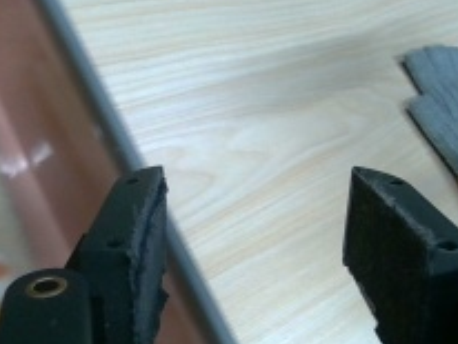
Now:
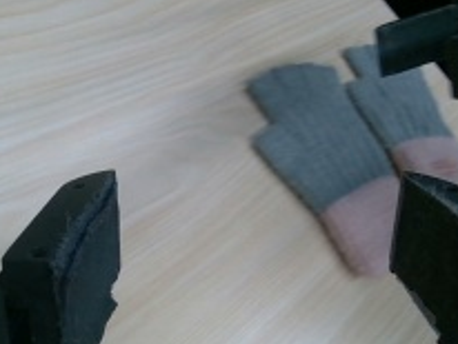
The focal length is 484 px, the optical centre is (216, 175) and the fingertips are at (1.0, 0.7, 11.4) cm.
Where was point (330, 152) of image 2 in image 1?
out of view
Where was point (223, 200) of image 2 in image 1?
[382, 150]
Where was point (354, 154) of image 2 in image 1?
out of view
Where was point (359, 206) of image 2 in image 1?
out of view
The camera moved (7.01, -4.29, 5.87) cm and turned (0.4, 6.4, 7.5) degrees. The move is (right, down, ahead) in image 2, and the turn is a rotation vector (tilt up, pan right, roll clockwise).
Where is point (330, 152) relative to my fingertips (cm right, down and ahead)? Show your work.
Match in image 1: out of view, so can't triangulate
Estimated depth ≈ 33.4 cm
Right of the camera = (x - centre x) × depth / focal length = (330 - 216) × 33.4 / 484 = 7.9 cm
Down from the camera = (y - centre y) × depth / focal length = (152 - 175) × 33.4 / 484 = -1.6 cm
From the fingertips = (right, down, depth) - fingertips = (7.9, -1.6, 33.4) - (1.0, 0.7, 11.4) = (6.9, -2.3, 22.0) cm
Between the fingers? no
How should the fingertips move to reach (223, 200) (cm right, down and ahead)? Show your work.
Match in image 1: (382, 150)
Lens distortion: small
Without the rotation = (382, 150) rotated by (-0.4, -6.4, -7.5) degrees = (319, 137)
Disparity in x = 319 - 223 = 96 px
Pixels from centre = 319 - 216 = 103 px
Depth = (focal length × move right - pixels from centre × move ahead) / disparity = (484 × 7.01 - 103 × 5.87) / 96 = (3392.84 - 604.61) / 96 = 2788.23 / 96 = 29.0 cm
Right of the camera = (x - centre x) × depth / focal length = (223 - 216) × 29.0 / 484 = 0.4 cm
Down from the camera = (y - centre y) × depth / focal length = (200 - 175) × 29.0 / 484 = 1.5 cm
From the fingertips = (right, down, depth) - fingertips = (0.4, 1.5, 29.0) - (1.0, 0.7, 11.4) = (-0.6, 0.8, 17.6) cm
Between the fingers? no
